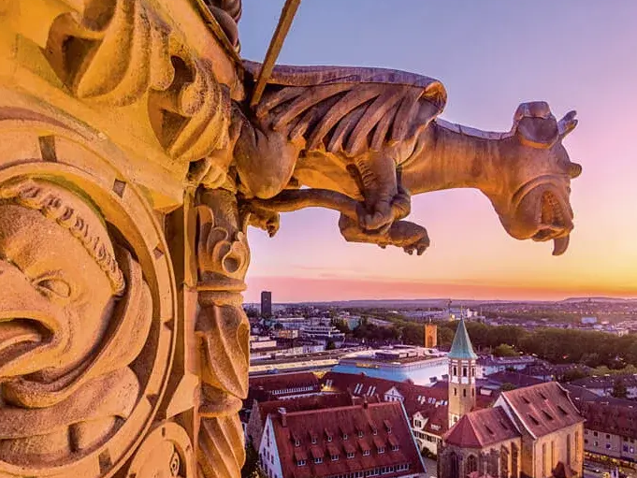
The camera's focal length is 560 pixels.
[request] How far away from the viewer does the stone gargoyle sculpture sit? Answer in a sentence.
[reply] The z-distance from the camera to the stone gargoyle sculpture is 2.34 m.
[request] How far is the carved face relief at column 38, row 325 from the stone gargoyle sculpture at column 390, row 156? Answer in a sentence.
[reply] The distance of the carved face relief at column 38, row 325 from the stone gargoyle sculpture at column 390, row 156 is about 1.52 m.
